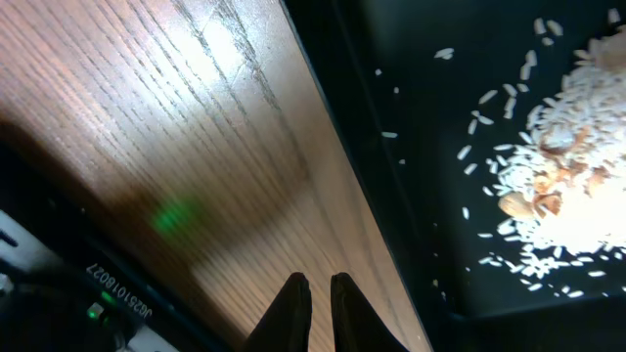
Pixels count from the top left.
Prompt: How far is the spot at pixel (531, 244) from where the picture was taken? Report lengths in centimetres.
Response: Approximately 15.8 centimetres.

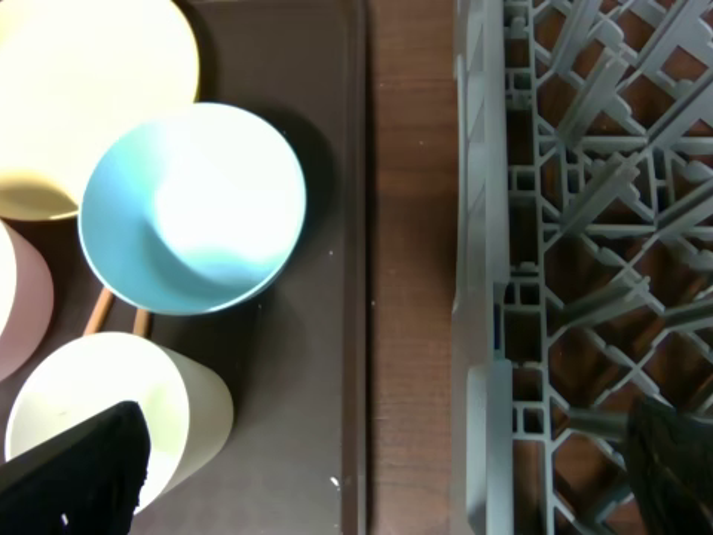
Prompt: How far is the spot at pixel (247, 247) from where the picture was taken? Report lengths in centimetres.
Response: Approximately 29.1 centimetres.

